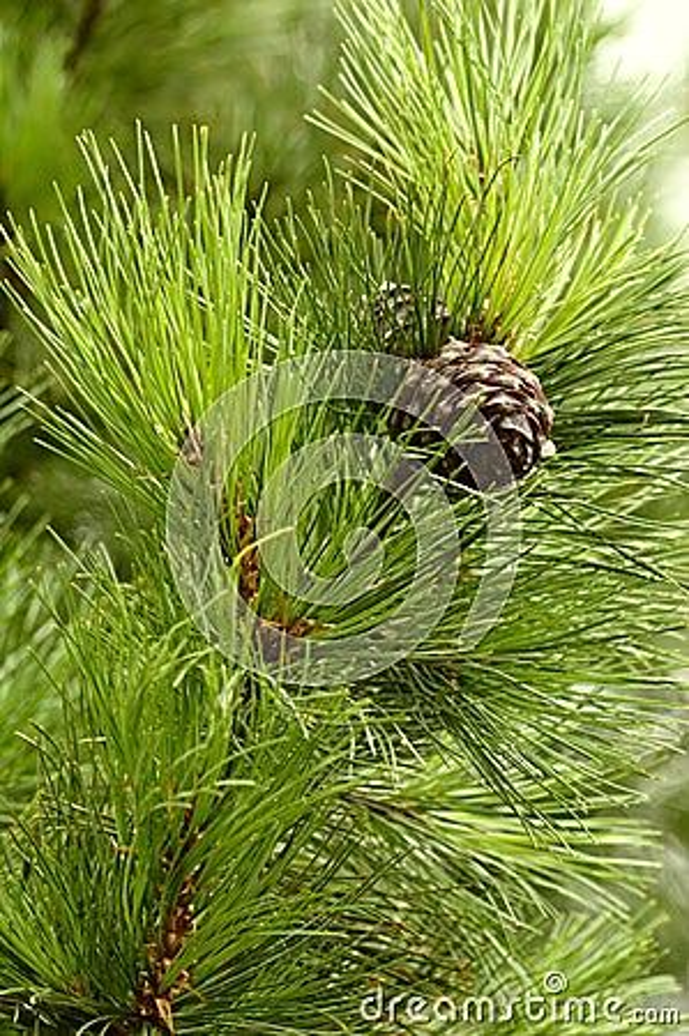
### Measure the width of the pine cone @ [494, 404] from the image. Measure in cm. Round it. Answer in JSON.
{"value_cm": 5}

